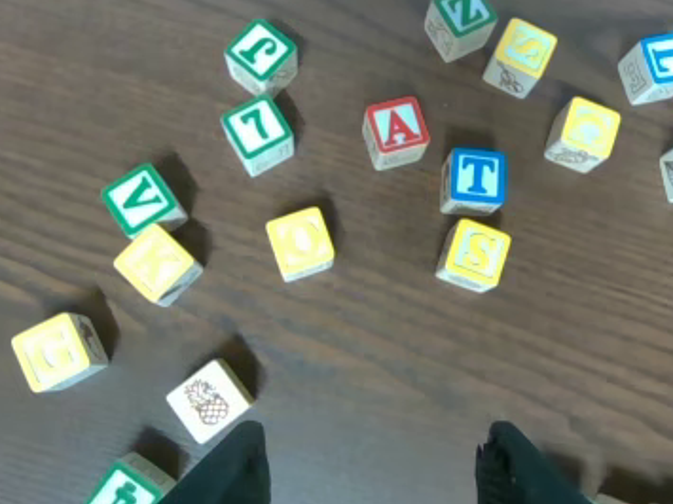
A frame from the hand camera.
<question>Facing the lens head-on, would the green cube near x=139, y=198 be off to your left or right?
A: right B: left</question>
<answer>A: right</answer>
<question>Is the plain yellowish cube near x=160, y=268 in the direction the gripper goes when it moves right in the camera image?
A: yes B: no</question>
<answer>B: no</answer>
